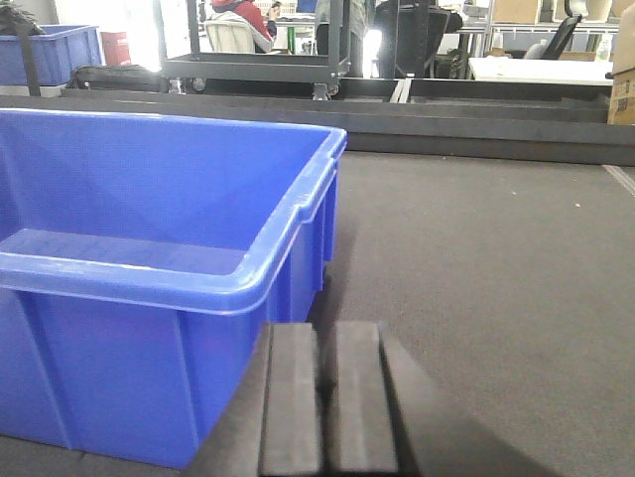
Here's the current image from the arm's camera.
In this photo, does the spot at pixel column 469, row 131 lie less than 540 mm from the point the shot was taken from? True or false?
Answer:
false
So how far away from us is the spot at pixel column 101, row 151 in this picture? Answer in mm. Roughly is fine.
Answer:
611
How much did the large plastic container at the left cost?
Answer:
Can't tell from the photo.
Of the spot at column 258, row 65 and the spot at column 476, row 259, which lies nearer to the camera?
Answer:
spot at column 476, row 259
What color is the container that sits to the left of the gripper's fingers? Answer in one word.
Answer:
Blue
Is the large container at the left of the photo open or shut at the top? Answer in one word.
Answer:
Open
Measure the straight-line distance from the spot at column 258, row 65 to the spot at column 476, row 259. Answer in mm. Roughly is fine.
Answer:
1292
